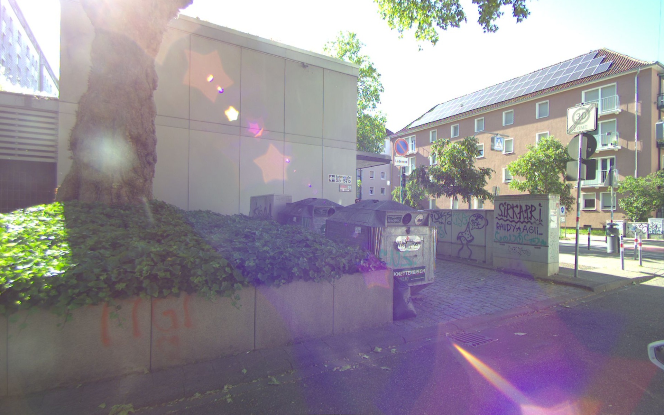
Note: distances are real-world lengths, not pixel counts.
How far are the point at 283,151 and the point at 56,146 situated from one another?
6.69 m

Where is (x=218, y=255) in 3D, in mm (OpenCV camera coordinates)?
(-1283, 480, 3750)

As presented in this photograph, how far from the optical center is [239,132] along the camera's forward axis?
1195 centimetres

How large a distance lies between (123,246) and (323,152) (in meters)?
10.5

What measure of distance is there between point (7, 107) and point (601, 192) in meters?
36.0

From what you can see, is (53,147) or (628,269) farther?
(53,147)

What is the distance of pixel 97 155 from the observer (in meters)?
5.88

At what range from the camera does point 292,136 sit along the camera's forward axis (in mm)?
12980

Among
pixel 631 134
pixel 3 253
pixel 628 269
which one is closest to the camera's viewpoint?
pixel 3 253

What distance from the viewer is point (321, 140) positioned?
13.6m

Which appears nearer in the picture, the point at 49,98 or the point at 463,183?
the point at 49,98

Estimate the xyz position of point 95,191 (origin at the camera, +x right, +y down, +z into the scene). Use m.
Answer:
(-4.16, -0.31, 5.93)

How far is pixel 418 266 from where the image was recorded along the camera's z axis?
5730 mm

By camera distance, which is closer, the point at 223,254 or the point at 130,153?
the point at 223,254

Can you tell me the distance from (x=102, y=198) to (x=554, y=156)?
81.2ft

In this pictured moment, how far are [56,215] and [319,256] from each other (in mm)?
3867

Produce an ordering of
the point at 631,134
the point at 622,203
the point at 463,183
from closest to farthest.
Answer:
the point at 463,183, the point at 622,203, the point at 631,134

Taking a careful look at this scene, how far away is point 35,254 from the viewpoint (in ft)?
10.3

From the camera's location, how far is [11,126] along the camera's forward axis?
8.90 m

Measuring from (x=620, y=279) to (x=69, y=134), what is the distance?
11.6 metres

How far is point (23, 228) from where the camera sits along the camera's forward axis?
385cm

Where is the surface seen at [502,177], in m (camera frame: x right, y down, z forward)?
(17.39, -3.21, 35.29)

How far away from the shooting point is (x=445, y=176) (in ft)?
56.6
